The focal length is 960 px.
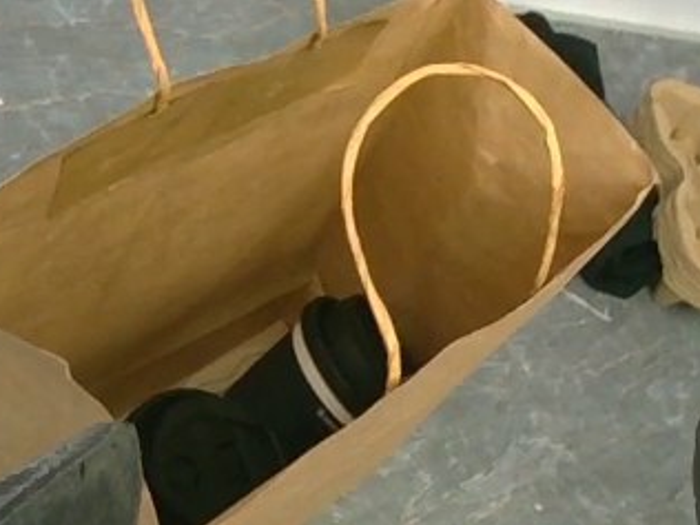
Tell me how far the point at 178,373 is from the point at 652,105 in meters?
0.48

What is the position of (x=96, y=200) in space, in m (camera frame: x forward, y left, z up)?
(0.355, 0.090, 0.022)

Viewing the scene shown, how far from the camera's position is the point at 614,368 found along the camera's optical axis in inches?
29.40

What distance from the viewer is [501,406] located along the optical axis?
2.262 feet

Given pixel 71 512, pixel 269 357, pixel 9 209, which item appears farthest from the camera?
pixel 269 357

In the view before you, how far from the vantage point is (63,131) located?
0.68 metres

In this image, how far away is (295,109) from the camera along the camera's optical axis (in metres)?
0.41

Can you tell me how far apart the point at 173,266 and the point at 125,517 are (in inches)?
12.41

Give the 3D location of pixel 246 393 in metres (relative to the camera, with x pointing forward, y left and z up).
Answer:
(0.510, 0.053, -0.070)

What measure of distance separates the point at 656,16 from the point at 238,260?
2.314 feet

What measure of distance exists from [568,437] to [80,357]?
1.259ft

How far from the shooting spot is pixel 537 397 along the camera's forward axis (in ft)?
2.31

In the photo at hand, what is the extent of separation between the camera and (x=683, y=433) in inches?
29.02

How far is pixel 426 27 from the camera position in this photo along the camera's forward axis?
1.418ft

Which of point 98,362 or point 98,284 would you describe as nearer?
point 98,284

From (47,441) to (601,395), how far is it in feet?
1.69

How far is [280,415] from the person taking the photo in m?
0.49

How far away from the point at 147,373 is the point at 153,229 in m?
0.16

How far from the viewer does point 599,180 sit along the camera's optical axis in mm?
414

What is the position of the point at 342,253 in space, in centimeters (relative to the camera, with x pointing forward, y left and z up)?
(56.7, 0.3, 0.5)

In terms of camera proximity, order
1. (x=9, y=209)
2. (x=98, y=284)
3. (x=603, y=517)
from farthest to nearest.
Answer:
(x=603, y=517) → (x=98, y=284) → (x=9, y=209)

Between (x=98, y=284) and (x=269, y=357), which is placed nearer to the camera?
(x=98, y=284)
